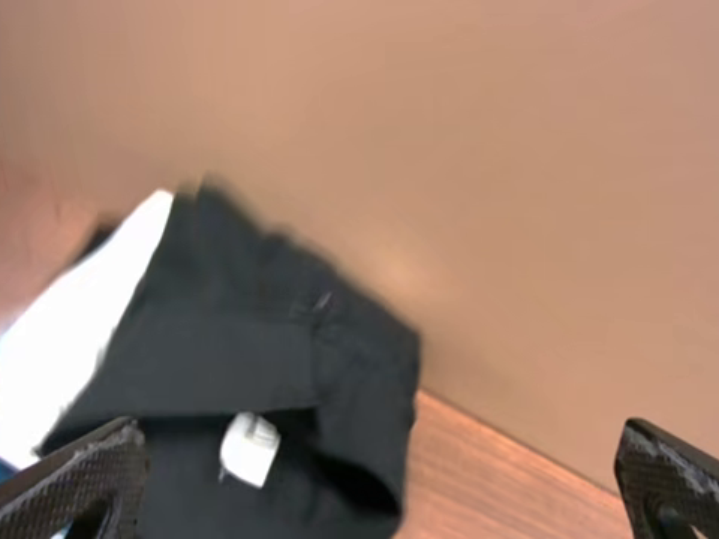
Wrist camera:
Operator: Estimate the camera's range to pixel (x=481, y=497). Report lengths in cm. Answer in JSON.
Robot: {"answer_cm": 47.5}
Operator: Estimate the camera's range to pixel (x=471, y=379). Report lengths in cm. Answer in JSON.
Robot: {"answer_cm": 48.4}
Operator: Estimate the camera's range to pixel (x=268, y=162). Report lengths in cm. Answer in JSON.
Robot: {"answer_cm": 37.3}
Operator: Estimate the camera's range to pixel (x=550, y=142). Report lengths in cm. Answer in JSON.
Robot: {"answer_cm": 29.1}
